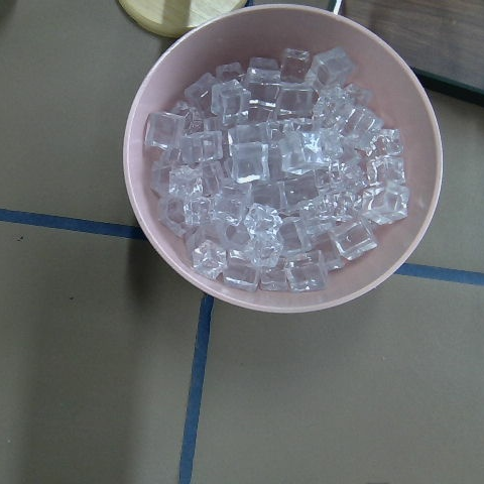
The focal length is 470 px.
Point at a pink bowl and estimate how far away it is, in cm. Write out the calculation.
Pixel: (249, 32)
Edge pixels: (124, 158), (442, 158)
Size in the image = 442 - 124 = 318 px
Actual size ≈ 20.5 cm
Depth = focal length * actual size / size in the image = 470 * 20.5 / 318 = 30.3 cm
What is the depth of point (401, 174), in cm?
32.0
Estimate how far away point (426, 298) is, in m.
0.378
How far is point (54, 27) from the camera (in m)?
0.406
